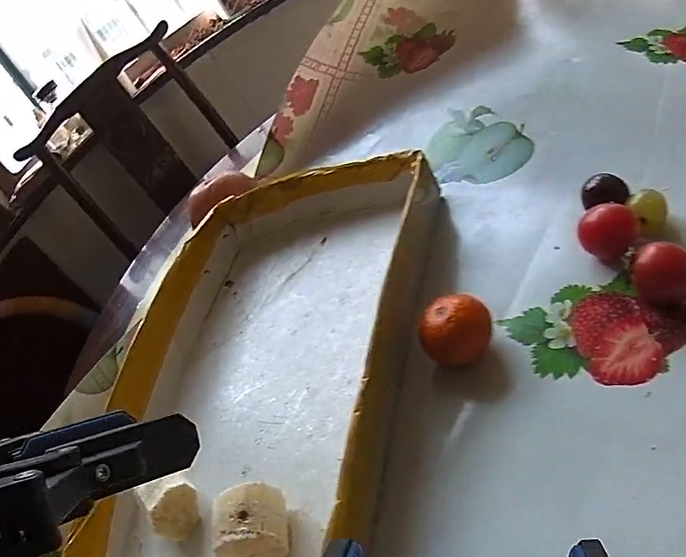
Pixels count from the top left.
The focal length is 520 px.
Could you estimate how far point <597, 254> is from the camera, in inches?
9.7in
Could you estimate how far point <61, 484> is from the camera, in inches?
4.4in
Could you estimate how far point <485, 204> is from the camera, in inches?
13.1in
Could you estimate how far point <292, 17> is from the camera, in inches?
51.7in
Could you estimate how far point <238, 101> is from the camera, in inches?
53.3in
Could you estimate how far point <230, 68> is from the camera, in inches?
51.2in
